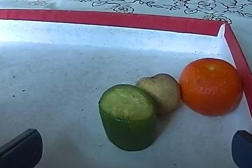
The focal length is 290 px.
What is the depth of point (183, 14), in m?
0.34
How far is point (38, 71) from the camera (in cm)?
23.7
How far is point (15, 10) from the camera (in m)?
0.27
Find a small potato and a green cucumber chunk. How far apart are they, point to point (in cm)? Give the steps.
Small potato: pixel (159, 92), depth ≈ 17.8 cm
Green cucumber chunk: pixel (127, 122), depth ≈ 15.4 cm
Gap across the image ≈ 2.4 cm
Depth gap = 17.8 − 15.4 = 2.4 cm
Straight-line distance = √(gap across the image² + depth gap²) = √(2.4² + 2.4²) = 3.4 cm
